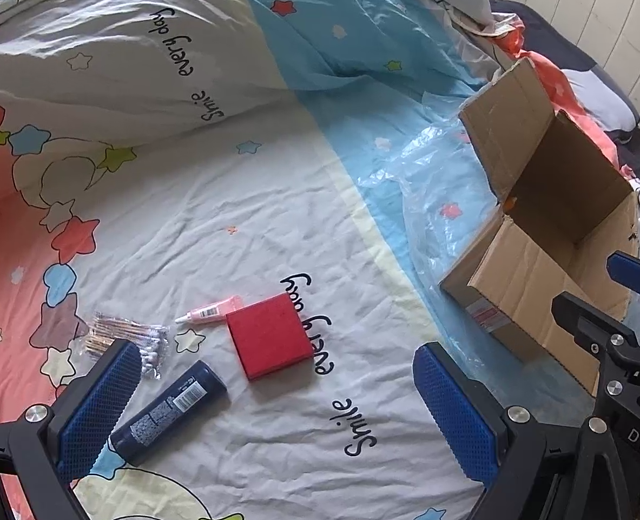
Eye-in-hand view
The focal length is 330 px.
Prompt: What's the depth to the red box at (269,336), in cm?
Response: Somewhere near 31.2 cm.

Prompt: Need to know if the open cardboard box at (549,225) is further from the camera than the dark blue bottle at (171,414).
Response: Yes

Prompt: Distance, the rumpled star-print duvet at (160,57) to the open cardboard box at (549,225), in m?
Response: About 0.616 m, straight-line.

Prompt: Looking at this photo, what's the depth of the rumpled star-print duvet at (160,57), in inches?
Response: Its depth is about 13.7 in.

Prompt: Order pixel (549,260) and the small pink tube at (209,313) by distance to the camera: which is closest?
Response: It looks like pixel (549,260) is nearer.

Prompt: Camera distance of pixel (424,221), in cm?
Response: The depth is 39.0 cm.

